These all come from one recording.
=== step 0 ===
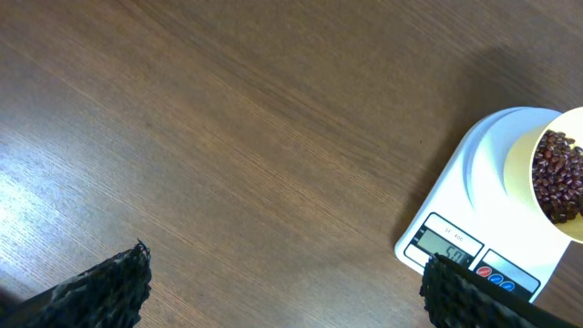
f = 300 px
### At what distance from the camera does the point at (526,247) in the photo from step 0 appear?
0.308 m.

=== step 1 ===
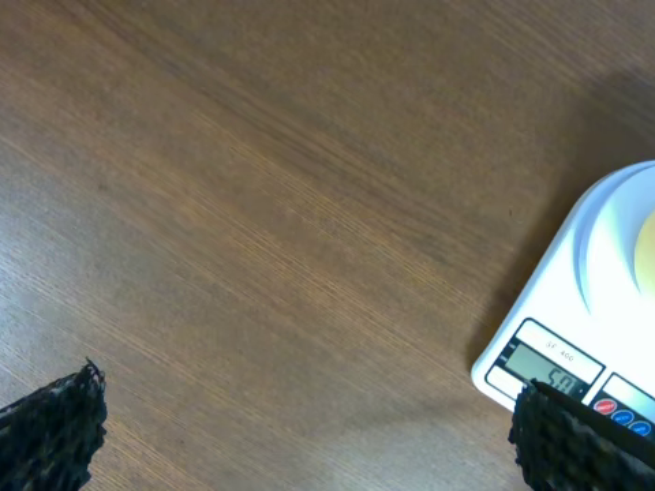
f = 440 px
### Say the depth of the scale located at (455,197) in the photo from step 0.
0.307 m.

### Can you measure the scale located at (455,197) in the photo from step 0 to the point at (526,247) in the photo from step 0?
0.093 m.

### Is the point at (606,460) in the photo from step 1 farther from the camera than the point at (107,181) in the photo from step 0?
No.

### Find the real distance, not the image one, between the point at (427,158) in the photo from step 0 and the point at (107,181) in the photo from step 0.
0.348 m.

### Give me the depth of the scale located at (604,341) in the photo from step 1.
0.311 m.

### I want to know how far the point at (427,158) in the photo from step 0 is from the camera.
0.332 m.

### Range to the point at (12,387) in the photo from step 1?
0.299 m.

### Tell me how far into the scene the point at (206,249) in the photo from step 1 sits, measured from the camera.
0.315 m.

